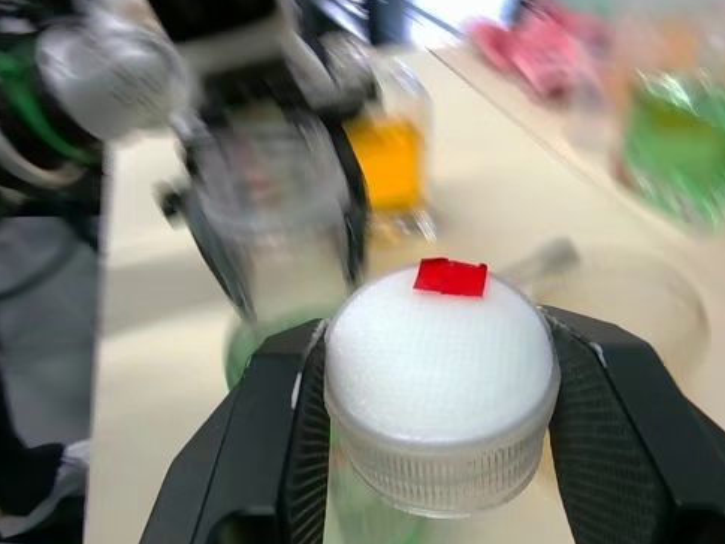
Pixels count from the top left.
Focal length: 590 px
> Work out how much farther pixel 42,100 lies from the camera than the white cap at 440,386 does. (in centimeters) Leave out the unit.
20.1
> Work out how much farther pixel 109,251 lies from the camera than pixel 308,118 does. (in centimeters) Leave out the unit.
23.2
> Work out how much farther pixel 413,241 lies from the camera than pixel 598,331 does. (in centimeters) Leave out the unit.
34.5
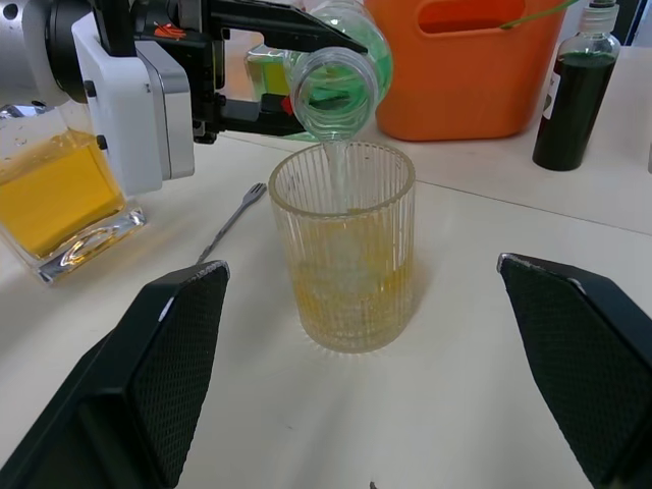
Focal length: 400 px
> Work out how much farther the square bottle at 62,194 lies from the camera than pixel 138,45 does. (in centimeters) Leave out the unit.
13.1
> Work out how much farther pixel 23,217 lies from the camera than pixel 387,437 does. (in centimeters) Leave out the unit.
7.8
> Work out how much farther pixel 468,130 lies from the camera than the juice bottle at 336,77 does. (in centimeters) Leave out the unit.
19.0
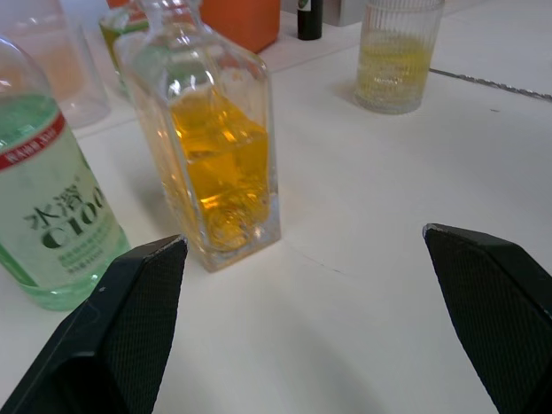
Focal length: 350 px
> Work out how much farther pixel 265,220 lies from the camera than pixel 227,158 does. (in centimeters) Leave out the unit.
3.8
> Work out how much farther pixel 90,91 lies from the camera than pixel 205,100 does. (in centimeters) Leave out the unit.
19.4
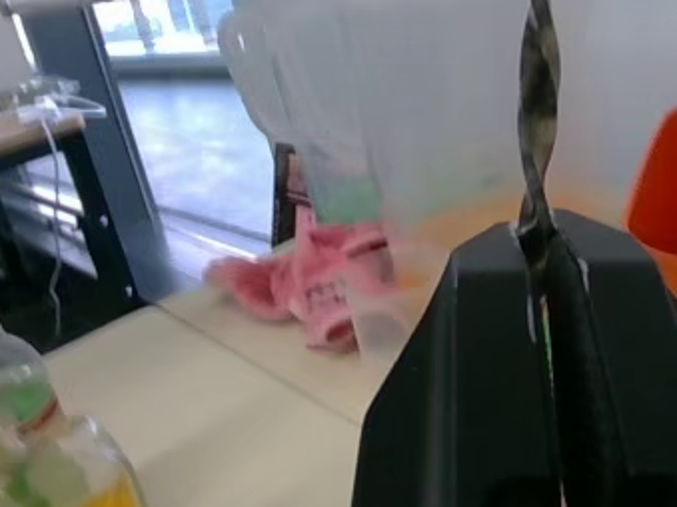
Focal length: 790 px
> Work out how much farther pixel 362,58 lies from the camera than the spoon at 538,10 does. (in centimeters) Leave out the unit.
44.3
